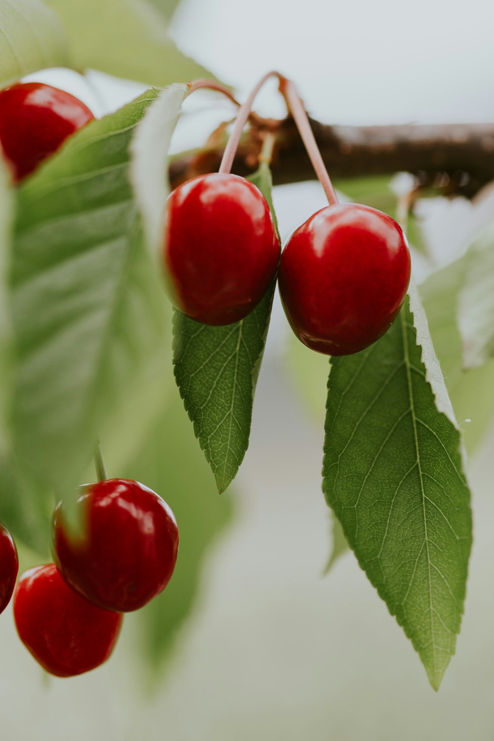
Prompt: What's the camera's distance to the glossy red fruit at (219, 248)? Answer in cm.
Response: The camera is 19.2 cm from the glossy red fruit at (219, 248).

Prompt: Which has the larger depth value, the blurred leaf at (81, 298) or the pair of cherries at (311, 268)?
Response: The pair of cherries, by depth.

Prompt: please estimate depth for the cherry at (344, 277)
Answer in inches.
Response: That's 7.9 in.

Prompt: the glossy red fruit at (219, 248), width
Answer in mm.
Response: Approximately 19 mm.

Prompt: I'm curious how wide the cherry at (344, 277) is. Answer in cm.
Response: About 2.2 cm.

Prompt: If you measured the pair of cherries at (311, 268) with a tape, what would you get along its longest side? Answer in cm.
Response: It comes to about 4.2 cm.

